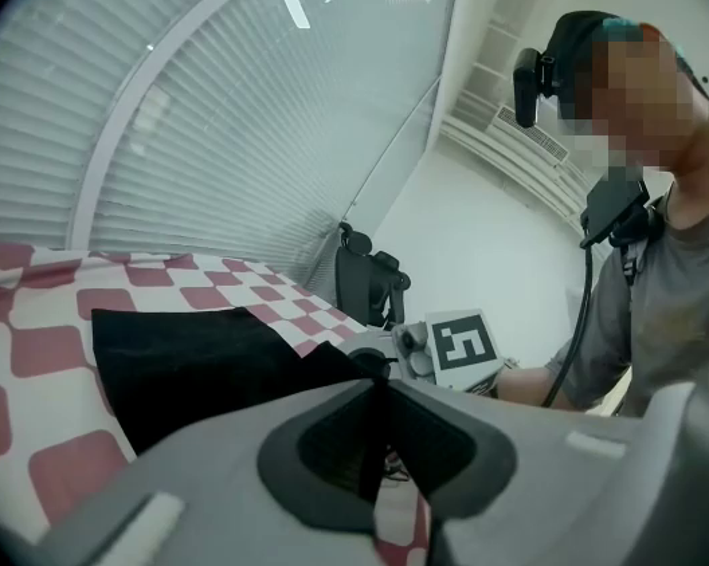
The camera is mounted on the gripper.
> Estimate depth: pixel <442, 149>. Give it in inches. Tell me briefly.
The estimated depth of pixel <442, 149> from the camera is 85.8 in.
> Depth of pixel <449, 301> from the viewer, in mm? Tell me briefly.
From where the picture was taken, pixel <449, 301> is about 2262 mm away.
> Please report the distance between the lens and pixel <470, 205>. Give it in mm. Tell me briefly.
Looking through the camera, pixel <470, 205> is about 2164 mm away.
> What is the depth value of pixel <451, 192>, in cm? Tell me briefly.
From where the picture was taken, pixel <451, 192> is about 219.2 cm away.
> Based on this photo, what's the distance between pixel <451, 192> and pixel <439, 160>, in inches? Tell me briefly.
The straight-line distance between pixel <451, 192> and pixel <439, 160> is 18.2 in.
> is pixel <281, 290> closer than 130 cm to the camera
Yes
